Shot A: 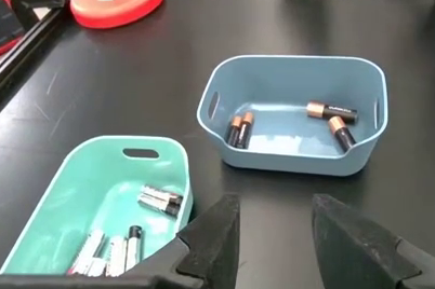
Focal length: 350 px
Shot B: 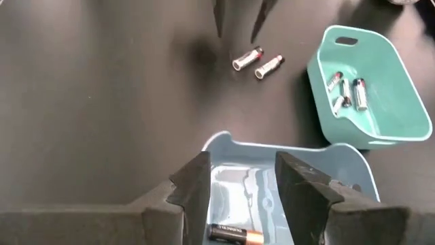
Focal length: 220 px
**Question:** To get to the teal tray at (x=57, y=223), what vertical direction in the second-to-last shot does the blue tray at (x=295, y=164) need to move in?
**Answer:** down

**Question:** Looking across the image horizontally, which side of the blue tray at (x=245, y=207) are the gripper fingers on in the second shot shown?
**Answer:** left

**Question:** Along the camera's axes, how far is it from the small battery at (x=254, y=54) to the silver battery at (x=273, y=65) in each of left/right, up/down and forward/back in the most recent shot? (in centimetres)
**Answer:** right 2.5, down 1.6 and back 0.5

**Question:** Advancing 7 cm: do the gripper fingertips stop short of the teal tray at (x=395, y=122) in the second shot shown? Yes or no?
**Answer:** Yes

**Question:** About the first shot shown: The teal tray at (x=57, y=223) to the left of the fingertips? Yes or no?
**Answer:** Yes

